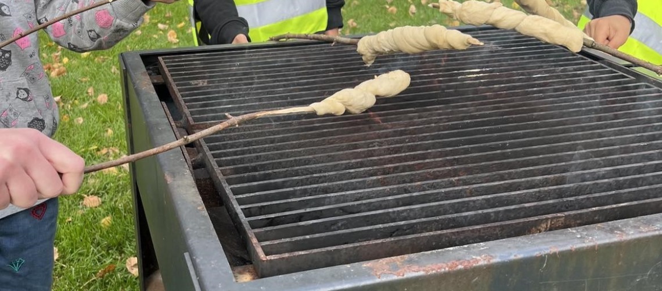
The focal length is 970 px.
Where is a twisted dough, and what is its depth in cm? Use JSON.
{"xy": [413, 41], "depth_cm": 149.3}
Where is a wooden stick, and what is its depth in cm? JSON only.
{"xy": [195, 136], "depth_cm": 120.6}
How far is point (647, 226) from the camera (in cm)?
113.3
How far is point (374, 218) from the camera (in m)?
1.155
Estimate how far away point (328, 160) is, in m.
1.295
